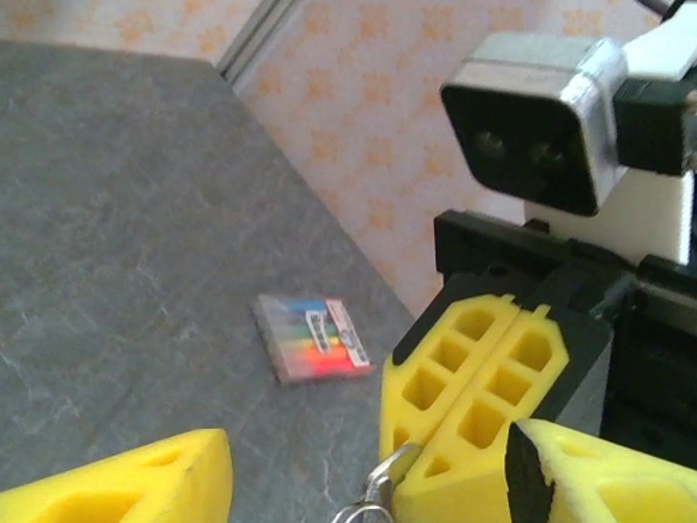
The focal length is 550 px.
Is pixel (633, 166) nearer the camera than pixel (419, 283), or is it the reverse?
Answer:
pixel (633, 166)
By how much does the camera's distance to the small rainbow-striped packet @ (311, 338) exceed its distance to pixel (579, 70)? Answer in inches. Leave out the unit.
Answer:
18.4
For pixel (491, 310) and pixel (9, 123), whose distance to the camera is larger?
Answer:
pixel (9, 123)
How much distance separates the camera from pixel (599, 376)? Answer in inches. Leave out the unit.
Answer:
5.5
